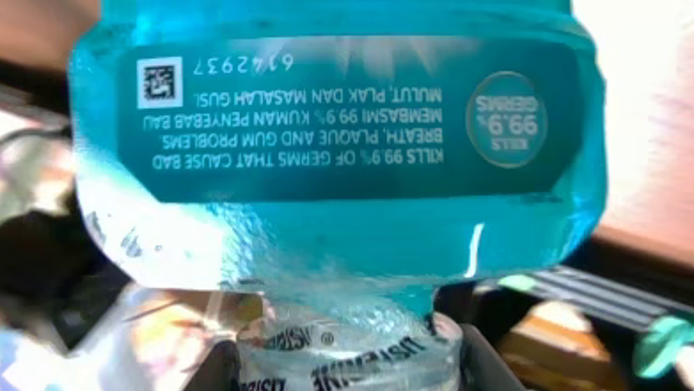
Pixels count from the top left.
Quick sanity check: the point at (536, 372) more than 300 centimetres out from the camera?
nope
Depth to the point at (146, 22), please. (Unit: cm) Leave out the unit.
7.0
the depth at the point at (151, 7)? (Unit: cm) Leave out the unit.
7.0
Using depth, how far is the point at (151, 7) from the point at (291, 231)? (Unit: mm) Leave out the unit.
33
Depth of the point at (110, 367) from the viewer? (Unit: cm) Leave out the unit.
40.4
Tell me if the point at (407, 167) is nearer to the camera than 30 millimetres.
nope
